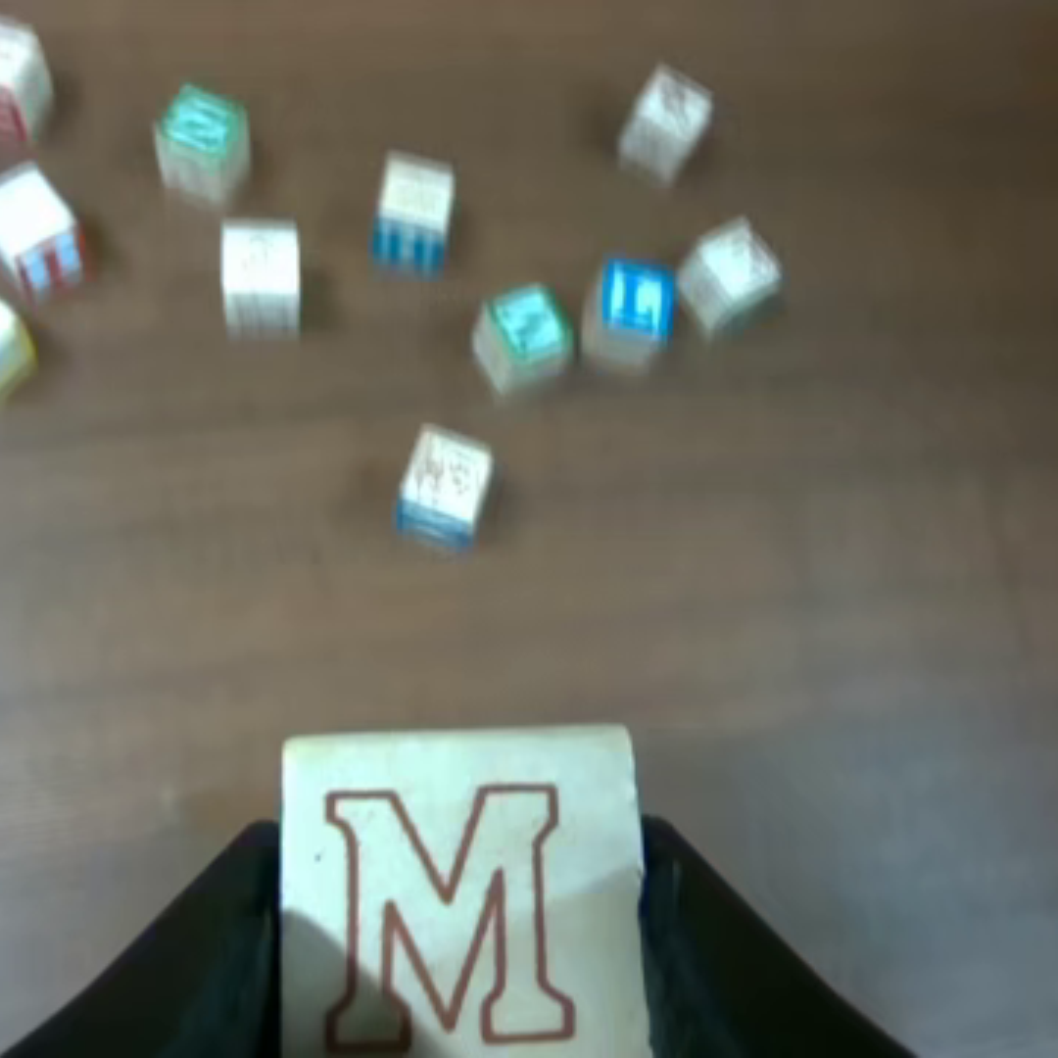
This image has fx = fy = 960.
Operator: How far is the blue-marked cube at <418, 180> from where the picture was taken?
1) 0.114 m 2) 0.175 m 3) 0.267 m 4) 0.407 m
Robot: 4
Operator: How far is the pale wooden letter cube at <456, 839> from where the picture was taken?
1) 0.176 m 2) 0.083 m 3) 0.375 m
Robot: 2
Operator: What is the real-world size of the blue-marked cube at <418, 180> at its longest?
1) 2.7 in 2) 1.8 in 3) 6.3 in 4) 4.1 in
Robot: 2
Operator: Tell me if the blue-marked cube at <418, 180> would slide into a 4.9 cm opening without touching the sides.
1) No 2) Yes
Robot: 2
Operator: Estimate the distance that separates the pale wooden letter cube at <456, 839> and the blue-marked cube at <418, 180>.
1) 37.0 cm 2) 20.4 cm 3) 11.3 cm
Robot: 1
